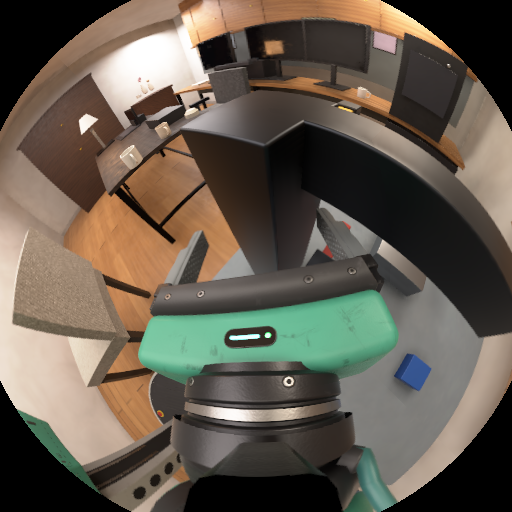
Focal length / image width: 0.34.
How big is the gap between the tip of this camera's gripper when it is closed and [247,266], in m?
0.215

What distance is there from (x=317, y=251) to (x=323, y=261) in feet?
0.051

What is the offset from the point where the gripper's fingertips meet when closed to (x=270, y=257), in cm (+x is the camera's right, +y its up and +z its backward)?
(1.1, -2.9, -1.1)

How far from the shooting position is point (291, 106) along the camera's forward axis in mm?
70

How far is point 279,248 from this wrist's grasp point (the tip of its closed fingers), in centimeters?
3.2

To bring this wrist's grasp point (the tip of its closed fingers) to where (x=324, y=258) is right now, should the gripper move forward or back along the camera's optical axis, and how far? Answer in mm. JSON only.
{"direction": "forward", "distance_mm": 49}

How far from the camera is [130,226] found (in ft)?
5.052

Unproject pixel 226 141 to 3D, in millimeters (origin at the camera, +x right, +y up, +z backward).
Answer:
(-14, 52, -66)

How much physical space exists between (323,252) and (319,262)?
0.048 feet

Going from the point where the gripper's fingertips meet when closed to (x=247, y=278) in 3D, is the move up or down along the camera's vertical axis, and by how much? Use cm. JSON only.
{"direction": "down", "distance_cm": 3.8}

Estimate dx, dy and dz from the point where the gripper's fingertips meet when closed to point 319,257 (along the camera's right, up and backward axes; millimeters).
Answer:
(79, -30, -51)

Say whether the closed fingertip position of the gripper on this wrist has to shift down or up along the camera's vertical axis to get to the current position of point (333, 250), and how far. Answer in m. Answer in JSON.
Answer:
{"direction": "down", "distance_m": 0.024}

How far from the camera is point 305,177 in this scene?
0.307 feet

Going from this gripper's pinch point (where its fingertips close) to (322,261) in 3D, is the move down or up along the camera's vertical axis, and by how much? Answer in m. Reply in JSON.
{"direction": "down", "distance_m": 0.035}

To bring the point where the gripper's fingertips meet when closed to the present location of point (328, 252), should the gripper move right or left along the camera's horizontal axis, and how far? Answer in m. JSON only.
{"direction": "right", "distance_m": 0.093}

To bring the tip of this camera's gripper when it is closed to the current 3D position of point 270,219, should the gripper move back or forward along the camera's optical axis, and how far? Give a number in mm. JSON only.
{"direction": "back", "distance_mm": 59}

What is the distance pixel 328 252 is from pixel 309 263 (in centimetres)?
3.0

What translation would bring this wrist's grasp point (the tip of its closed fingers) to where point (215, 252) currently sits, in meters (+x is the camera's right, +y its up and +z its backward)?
(-0.302, -0.002, -1.080)

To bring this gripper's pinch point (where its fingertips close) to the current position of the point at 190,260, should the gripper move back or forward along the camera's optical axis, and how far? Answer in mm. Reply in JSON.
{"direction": "back", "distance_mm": 31}

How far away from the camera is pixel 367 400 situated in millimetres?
214
